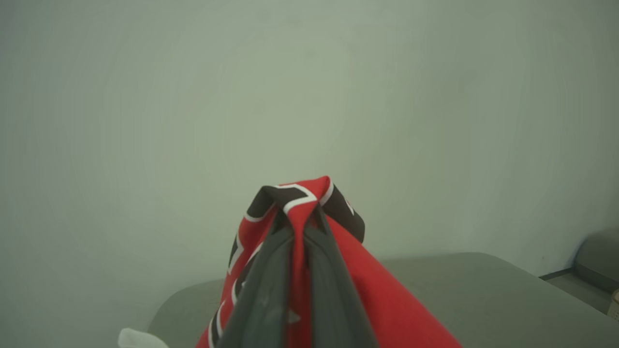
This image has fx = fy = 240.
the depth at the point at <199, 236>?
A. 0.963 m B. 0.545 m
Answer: B.
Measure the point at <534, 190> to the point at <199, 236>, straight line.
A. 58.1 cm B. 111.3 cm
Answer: B.
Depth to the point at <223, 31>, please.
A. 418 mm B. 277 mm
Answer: A.
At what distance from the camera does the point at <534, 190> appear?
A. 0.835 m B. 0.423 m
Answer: A.
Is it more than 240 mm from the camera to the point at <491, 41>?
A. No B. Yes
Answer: B.
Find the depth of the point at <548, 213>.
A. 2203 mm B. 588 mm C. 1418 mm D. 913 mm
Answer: D.
